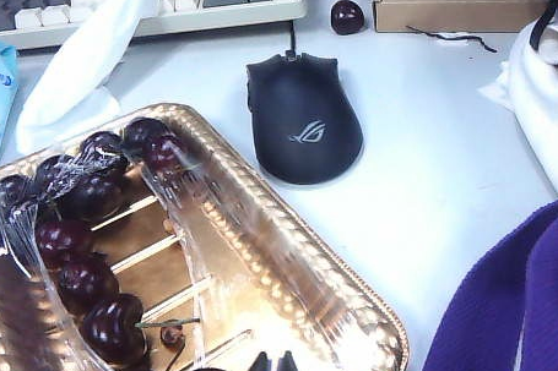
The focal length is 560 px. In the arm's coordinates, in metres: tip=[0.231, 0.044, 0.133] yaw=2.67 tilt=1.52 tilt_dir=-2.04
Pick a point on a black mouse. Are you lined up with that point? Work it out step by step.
Black mouse: at (304, 119)
Going straight down, the gripper lands: below the image
Gap right in the image ≈ -0.017 m
Gap up in the image ≈ 0.210 m
Image right, in the arm's axes = (cos(yaw), sin(yaw)) = (cos(2.67), sin(2.67)) = (-0.891, 0.454)
Image up, in the arm's axes = (-sin(yaw), cos(yaw)) = (-0.454, -0.891)
Move = gap right * image right + gap up * image up = -0.017 * (-0.891, 0.454) + 0.210 * (-0.454, -0.891) = (-0.080, -0.195) m
New position = tip + move = (0.231, 0.044) + (-0.080, -0.195) = (0.151, -0.151) m
Length of the move = sqrt((-0.080)^2 + (-0.195)^2) = 0.211 m
Lined up (within 0.02 m)? 0.211 >= 0.02, so no
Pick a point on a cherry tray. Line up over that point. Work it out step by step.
Cherry tray: at (160, 262)
Going straight down, the gripper lands: below the image
Gap right in the image ≈ -0.090 m
Gap up in the image ≈ 0.135 m
Image right, in the arm's axes = (cos(yaw), sin(yaw)) = (cos(2.67), sin(2.67)) = (-0.891, 0.454)
Image up, in the arm's axes = (-sin(yaw), cos(yaw)) = (-0.454, -0.891)
Move = gap right * image right + gap up * image up = -0.090 * (-0.891, 0.454) + 0.135 * (-0.454, -0.891) = (0.019, -0.161) m
New position = tip + move = (0.231, 0.044) + (0.019, -0.161) = (0.250, -0.117) m
Length of the move = sqrt(0.019^2 + (-0.161)^2) = 0.162 m
Lined up to begin with (within 0.02 m)? 0.162 >= 0.02, so no
